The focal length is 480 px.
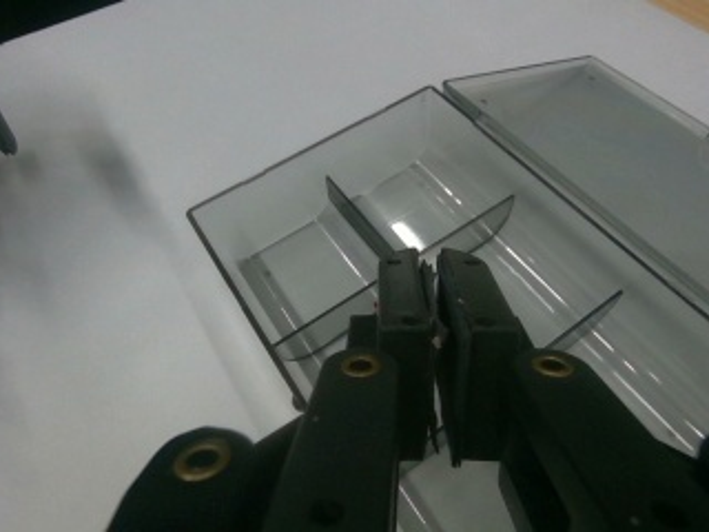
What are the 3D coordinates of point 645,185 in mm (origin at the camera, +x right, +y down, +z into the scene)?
(145, -40, 231)

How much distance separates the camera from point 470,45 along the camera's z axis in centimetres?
30.5

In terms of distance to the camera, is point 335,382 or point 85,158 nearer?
point 335,382

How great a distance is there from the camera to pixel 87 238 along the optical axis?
0.818ft

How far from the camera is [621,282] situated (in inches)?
7.82

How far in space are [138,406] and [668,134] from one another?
0.289m

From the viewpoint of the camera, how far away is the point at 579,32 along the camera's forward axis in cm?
30.4

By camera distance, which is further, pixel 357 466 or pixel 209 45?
pixel 209 45

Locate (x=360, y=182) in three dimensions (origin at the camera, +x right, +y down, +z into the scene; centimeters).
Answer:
(0.3, -4.1, 23.8)

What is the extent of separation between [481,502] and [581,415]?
0.126 metres

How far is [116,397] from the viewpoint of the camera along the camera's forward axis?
0.202 metres

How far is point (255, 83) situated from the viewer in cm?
30.4

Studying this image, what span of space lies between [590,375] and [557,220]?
144mm

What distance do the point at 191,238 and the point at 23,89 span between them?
0.186m

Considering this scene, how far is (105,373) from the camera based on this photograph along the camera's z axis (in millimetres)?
209

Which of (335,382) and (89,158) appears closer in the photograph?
(335,382)

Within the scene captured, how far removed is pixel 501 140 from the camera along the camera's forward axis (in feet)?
0.655

